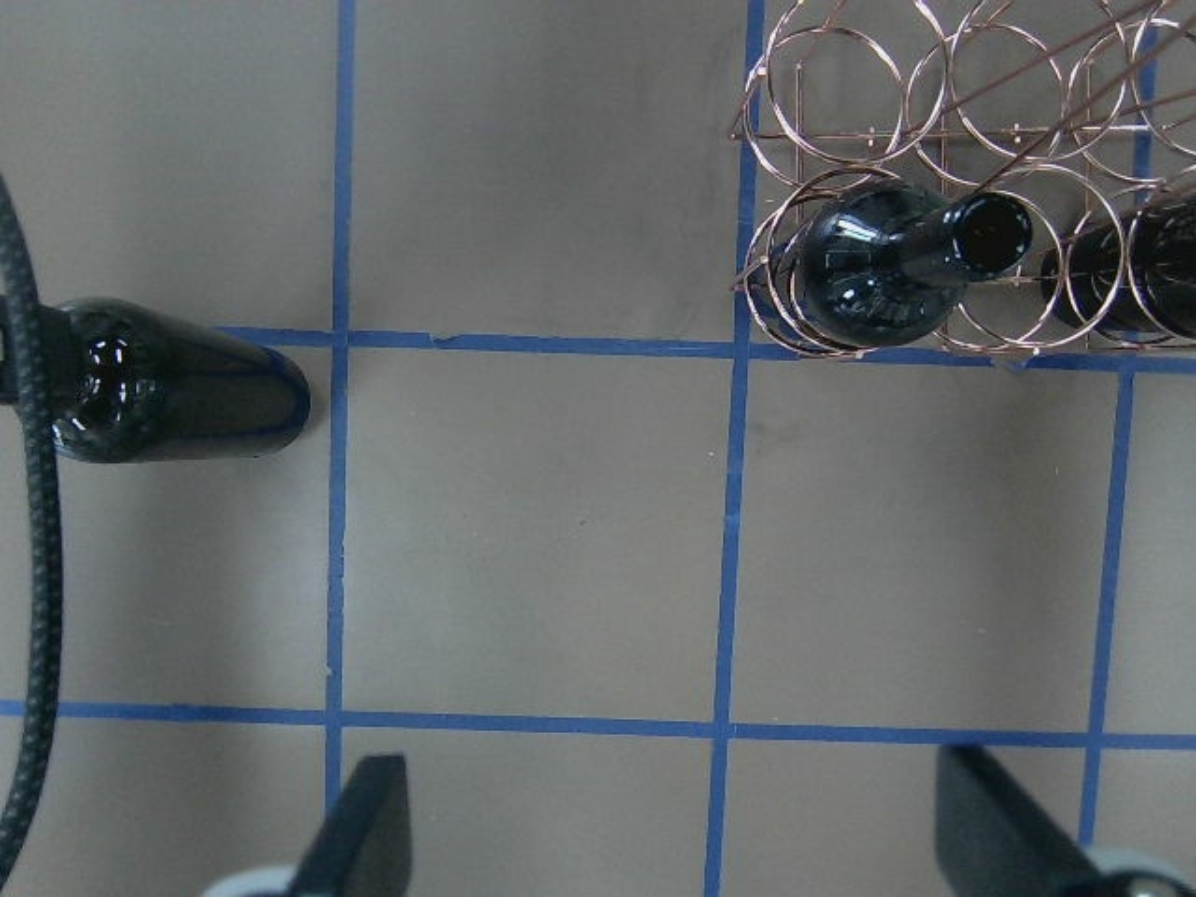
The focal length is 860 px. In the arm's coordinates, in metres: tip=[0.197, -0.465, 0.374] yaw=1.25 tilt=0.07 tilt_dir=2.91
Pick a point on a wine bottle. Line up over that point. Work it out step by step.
Wine bottle: at (886, 256)
Going straight down, the gripper lands at: (628, 525)
Gap right in the image ≈ 0.098 m
Gap up in the image ≈ 0.126 m
Image right, in the arm's axes = (cos(yaw), sin(yaw)) = (cos(1.25), sin(1.25)) = (0.315, 0.949)
Image up, in the arm's axes = (-sin(yaw), cos(yaw)) = (-0.949, 0.315)
Move = gap right × image right + gap up × image up = 0.098 × (0.315, 0.949) + 0.126 × (-0.949, 0.315) = (-0.089, 0.133) m
Goal = tip + move = (0.197, -0.465) + (-0.089, 0.133) = (0.108, -0.332) m
Distance to move = √((-0.089)² + 0.133²) = 0.160 m
Lined up already (within 0.02 m)? 0.160 ≥ 0.02, so no
